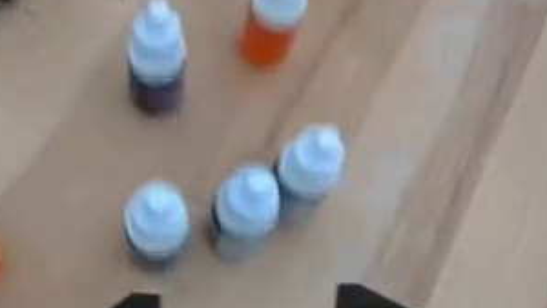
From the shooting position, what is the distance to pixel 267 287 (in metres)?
0.19

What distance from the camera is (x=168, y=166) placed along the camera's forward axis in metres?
0.20

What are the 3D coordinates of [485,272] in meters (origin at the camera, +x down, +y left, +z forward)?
(0.041, -0.072, 0.212)

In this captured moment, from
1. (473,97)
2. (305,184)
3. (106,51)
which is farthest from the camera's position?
(473,97)

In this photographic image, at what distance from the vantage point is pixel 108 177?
19.6 cm

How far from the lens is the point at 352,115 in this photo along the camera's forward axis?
0.23 metres

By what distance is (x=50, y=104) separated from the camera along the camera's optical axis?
20.1 cm

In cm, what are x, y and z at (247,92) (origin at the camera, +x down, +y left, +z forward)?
(-2.2, 1.0, 21.9)

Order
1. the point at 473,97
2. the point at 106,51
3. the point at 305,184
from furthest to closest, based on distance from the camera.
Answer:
the point at 473,97 > the point at 106,51 > the point at 305,184

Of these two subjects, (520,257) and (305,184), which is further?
(520,257)

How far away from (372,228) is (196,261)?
6.3 centimetres

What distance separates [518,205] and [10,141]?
181mm

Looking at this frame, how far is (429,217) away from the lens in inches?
8.49

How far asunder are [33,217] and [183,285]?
0.176ft

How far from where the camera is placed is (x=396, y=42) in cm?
24.2

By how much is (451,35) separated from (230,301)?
13.8cm

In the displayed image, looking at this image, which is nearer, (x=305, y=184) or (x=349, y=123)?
(x=305, y=184)

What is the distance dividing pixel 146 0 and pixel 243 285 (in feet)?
0.37

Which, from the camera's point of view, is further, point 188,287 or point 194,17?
point 194,17

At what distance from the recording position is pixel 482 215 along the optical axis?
22.0 centimetres

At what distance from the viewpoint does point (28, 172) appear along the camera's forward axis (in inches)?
7.48

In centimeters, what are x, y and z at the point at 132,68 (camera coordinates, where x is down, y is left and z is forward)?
(-2.7, 4.5, 18.7)
